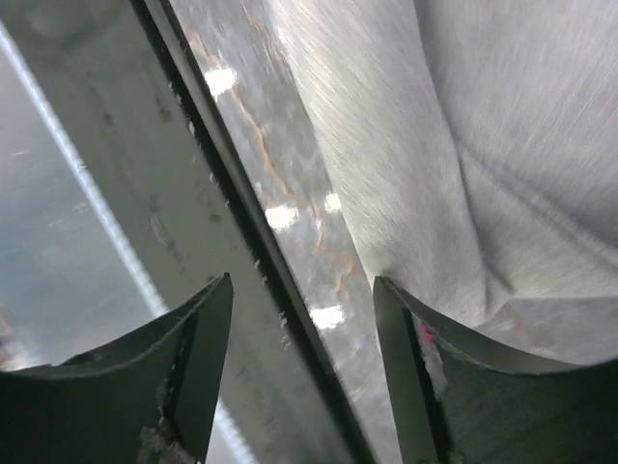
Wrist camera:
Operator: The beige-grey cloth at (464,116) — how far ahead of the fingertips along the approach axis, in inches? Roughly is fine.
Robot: 2 inches
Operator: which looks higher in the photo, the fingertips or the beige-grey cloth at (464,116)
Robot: the beige-grey cloth at (464,116)
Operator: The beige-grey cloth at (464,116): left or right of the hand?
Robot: right
